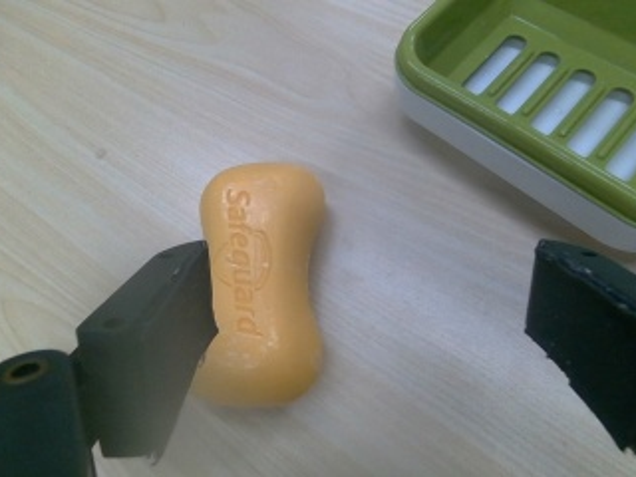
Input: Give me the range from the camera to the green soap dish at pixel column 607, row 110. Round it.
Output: About 18 centimetres from the camera.
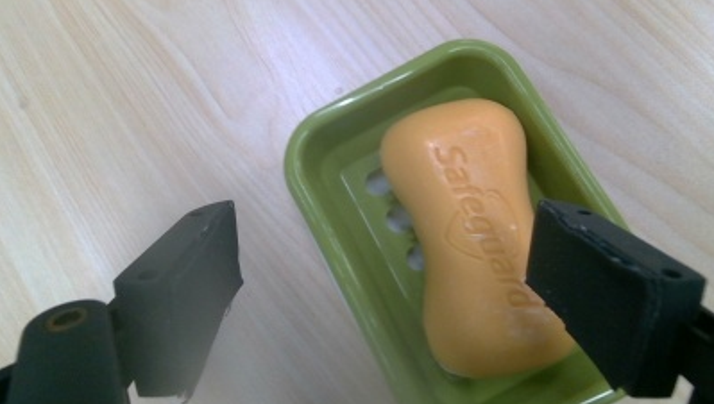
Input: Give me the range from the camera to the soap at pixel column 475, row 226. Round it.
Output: About 12 centimetres from the camera.
